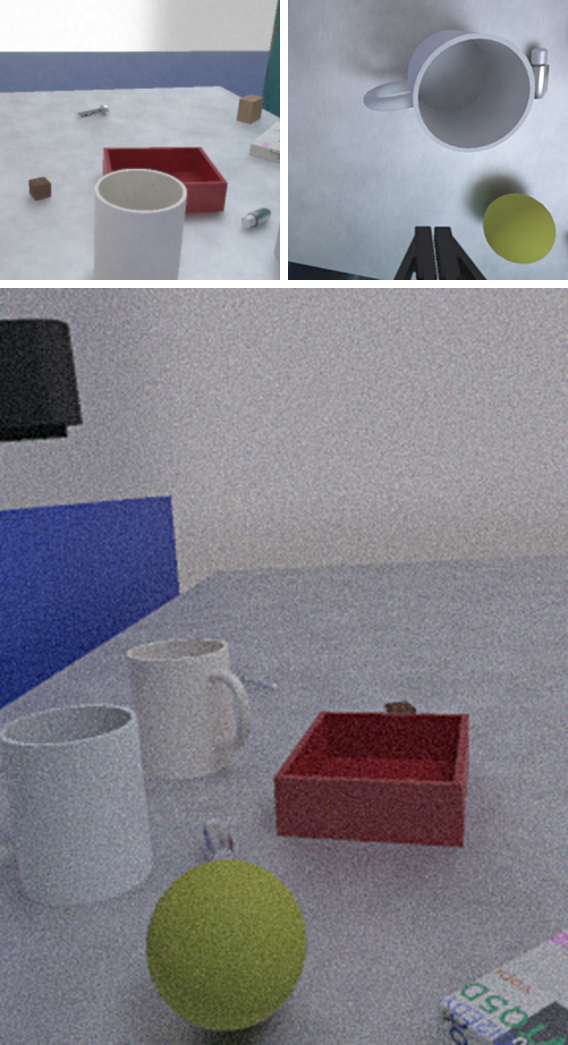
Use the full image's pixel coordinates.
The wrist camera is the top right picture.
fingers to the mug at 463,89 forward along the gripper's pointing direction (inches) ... 7.2
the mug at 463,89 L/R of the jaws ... right
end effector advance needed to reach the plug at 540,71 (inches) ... 6.8
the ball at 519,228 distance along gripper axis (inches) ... 5.0
